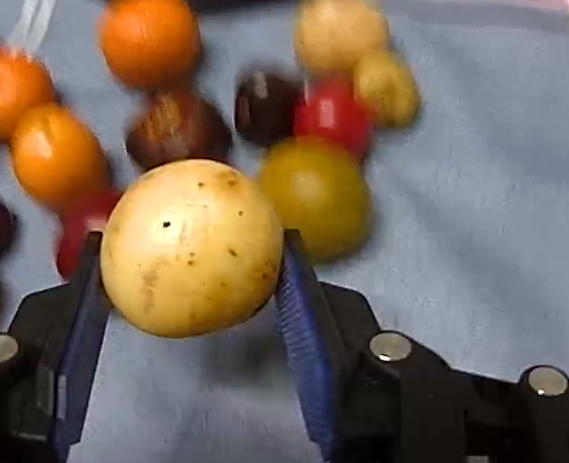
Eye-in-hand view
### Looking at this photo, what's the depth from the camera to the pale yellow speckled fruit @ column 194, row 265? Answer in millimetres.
The pale yellow speckled fruit @ column 194, row 265 sits about 96 millimetres away.

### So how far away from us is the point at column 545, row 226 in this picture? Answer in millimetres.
Its depth is about 183 millimetres.

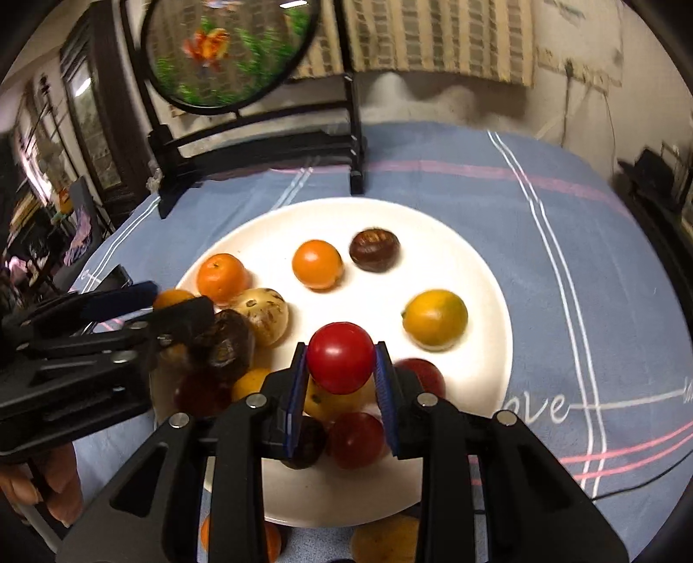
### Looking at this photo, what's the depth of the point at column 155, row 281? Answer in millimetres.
The point at column 155, row 281 sits about 254 millimetres away.

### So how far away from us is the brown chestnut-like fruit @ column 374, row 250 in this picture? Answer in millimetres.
Its depth is about 204 millimetres.

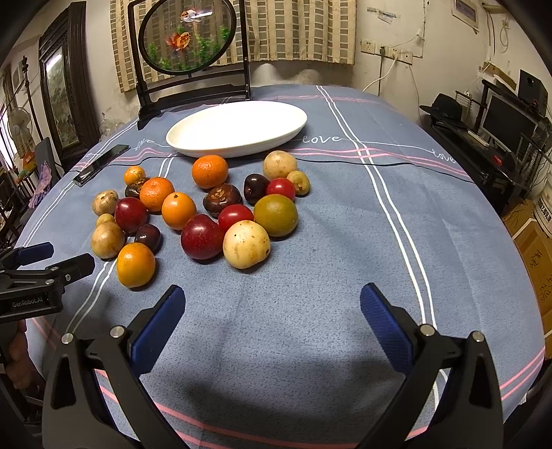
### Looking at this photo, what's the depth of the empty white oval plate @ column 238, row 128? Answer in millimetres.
The empty white oval plate @ column 238, row 128 sits about 379 millimetres away.

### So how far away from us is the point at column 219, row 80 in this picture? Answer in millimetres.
Its depth is about 1005 millimetres.

